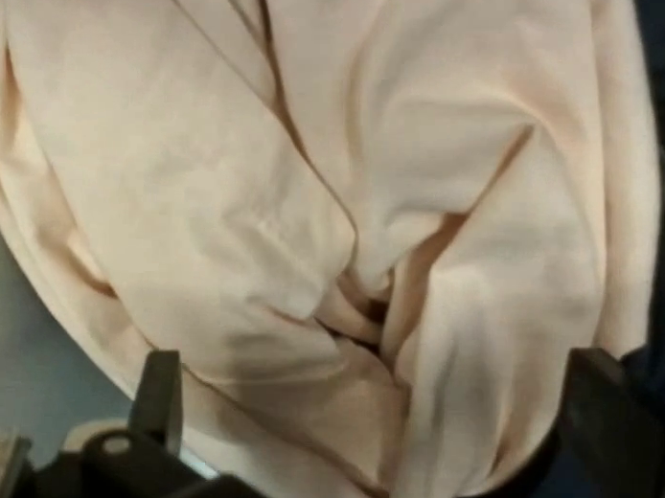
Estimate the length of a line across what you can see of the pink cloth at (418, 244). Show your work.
Real span ≈ 17.5 cm
Edges: (8, 244), (656, 244)
Apparent span = 656 - 8 = 648 px
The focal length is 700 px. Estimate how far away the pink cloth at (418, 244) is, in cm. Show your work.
Distance from the camera = focal length * real span / apparent span = 700 * 17.5 / 648 = 18.9 cm
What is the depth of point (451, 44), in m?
0.160
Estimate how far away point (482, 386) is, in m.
0.187
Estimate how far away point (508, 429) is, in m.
0.193
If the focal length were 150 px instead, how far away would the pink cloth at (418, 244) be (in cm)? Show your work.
Distance from the camera = focal length * real span / apparent span = 150 * 17.5 / 648 = 4.1 cm
